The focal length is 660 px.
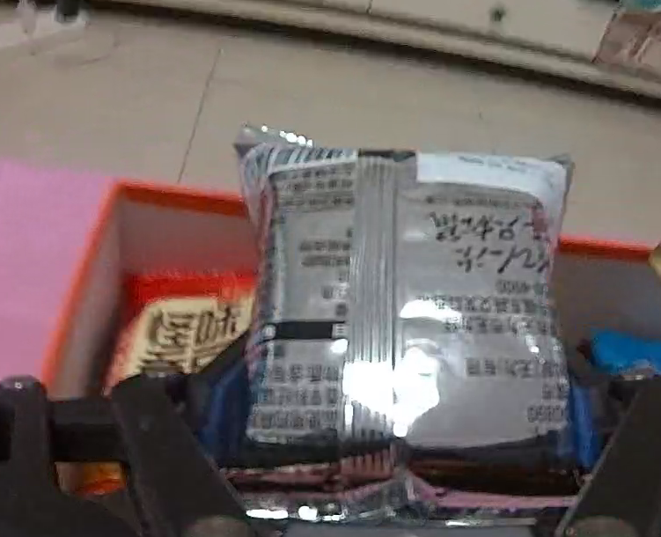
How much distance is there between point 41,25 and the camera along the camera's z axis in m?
1.213

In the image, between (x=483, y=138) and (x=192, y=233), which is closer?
(x=192, y=233)

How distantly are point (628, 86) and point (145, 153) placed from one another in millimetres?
1118

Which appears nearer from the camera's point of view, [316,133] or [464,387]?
[464,387]

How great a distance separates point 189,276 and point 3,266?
0.434 feet

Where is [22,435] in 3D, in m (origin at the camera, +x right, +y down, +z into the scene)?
(-0.044, 0.025, 0.085)

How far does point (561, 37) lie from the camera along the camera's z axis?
1.354 m

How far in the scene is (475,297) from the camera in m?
0.127

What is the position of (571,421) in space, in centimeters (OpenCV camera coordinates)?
(4.3, 2.9, 11.3)

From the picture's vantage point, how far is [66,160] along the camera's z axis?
998 mm

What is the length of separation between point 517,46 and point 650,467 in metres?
1.453

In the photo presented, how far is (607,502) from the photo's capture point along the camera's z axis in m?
0.066

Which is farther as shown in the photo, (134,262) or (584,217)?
(584,217)

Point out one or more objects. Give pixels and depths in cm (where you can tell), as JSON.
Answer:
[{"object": "blue wrapper", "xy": [636, 356]}, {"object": "open orange box", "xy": [91, 268], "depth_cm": 20.4}, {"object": "silver snack packet", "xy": [407, 295]}, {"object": "orange packet", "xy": [187, 326], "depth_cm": 23.1}]

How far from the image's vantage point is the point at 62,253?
0.332m

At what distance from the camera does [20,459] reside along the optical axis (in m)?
0.081

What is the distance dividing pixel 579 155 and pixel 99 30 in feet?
3.478

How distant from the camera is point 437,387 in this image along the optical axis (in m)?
0.118
